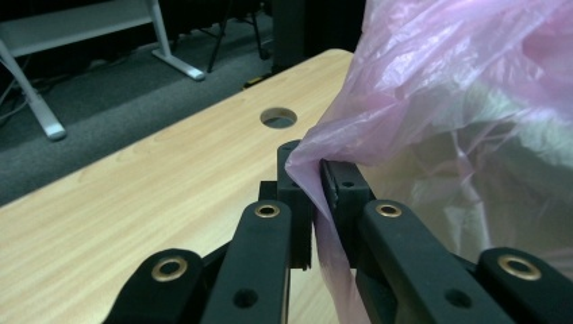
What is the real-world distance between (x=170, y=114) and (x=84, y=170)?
4.068 ft

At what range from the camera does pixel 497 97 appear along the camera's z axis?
100mm

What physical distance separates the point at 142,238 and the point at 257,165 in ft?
0.440

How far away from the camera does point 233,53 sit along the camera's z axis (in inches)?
78.01

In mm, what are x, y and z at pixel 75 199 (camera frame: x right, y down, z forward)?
(-208, 36, 286)

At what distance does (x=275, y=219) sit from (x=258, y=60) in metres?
1.986

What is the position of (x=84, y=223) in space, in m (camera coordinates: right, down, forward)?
(-0.185, 0.056, 0.266)

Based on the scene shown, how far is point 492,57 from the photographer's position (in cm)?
9.9

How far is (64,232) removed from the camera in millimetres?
259

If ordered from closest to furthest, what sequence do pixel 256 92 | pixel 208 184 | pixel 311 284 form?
pixel 311 284, pixel 208 184, pixel 256 92

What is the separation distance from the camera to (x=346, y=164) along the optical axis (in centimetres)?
9.7

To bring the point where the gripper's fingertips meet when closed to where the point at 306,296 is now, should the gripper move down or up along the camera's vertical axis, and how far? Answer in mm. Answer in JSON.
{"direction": "down", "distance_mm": 96}

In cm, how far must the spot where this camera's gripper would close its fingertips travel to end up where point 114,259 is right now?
21.3

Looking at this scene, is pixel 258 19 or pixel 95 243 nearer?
pixel 95 243

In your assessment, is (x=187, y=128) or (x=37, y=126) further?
(x=37, y=126)

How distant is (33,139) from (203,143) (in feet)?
4.575

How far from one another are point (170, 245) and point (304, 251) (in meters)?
0.205

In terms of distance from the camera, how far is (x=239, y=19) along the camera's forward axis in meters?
2.214

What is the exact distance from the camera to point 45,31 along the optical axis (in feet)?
4.510

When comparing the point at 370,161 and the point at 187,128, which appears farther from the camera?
the point at 187,128

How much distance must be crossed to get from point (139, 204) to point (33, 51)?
1.614 meters

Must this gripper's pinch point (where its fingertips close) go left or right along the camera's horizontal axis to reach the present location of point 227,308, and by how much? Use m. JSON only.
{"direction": "left", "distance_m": 0.019}

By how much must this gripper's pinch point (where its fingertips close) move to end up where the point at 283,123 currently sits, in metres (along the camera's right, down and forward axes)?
(-0.014, -0.059, 0.275)

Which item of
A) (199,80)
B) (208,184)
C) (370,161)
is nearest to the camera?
(370,161)

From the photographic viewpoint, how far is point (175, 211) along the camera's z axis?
0.919 ft

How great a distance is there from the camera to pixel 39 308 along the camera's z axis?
21.3 centimetres

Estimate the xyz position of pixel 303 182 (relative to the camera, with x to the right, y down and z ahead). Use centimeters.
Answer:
(0.5, 0.6, 8.8)
